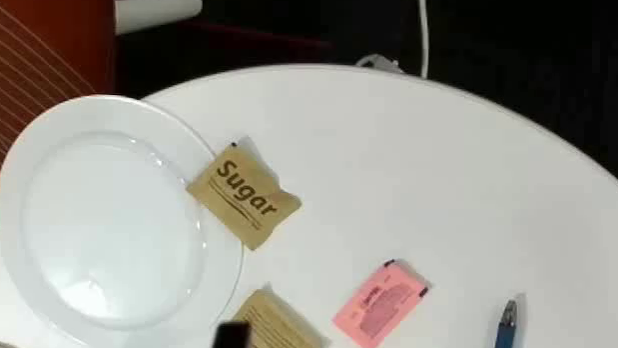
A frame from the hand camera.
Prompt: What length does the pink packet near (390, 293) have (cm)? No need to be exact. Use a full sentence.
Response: The longest measurement of the pink packet near (390, 293) is around 6 cm.

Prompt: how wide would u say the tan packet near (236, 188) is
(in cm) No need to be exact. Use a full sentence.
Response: The breadth of the tan packet near (236, 188) is about 6 cm.

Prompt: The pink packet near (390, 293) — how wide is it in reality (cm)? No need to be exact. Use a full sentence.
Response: From the image, the width of the pink packet near (390, 293) is estimated at 3 cm.

